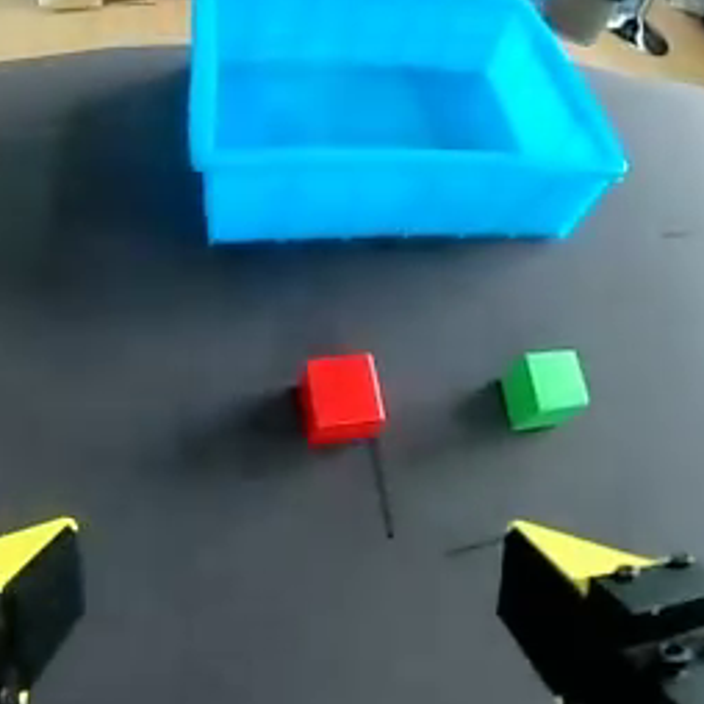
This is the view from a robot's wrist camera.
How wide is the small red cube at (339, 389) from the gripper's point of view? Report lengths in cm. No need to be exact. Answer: 3 cm
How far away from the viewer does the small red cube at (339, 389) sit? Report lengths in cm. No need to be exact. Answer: 24 cm
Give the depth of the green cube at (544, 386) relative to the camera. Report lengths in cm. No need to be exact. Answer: 25 cm
